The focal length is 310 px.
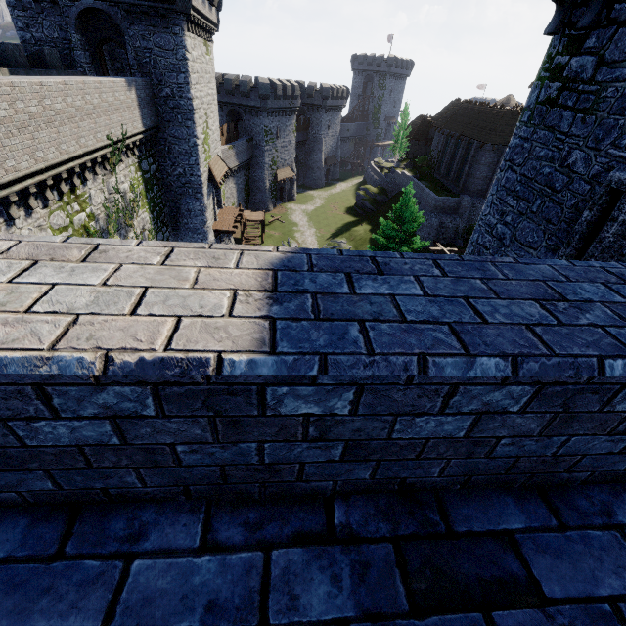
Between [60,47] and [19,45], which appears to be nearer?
[19,45]

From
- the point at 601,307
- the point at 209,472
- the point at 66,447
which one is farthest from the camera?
the point at 601,307

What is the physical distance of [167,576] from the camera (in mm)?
1385

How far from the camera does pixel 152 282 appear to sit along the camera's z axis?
4.69 feet

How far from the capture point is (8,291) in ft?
4.21

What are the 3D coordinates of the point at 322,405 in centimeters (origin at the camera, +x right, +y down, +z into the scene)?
(4, 37, 124)

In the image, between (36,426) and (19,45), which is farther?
(19,45)

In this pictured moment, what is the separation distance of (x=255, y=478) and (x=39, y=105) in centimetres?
1584

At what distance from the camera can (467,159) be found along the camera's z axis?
38469 millimetres

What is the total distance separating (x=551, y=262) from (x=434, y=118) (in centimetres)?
6377

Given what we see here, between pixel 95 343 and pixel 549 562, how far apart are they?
2291mm

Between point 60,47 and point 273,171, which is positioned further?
point 273,171

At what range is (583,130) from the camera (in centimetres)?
636

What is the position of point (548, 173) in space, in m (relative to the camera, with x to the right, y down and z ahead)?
(5.39, -3.19, 7.17)

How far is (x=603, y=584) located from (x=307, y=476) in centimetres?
151

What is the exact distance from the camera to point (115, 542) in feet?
4.83

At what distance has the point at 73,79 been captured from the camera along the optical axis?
42.7ft

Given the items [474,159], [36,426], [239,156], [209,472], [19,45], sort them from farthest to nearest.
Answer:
[239,156] > [474,159] > [19,45] > [209,472] > [36,426]

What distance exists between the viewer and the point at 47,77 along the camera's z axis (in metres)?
12.2

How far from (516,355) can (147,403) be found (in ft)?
4.68

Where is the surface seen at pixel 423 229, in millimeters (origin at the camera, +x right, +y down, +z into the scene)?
(13645, -10370, 38812)

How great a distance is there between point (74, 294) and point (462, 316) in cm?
168

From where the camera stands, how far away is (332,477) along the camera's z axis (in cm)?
160
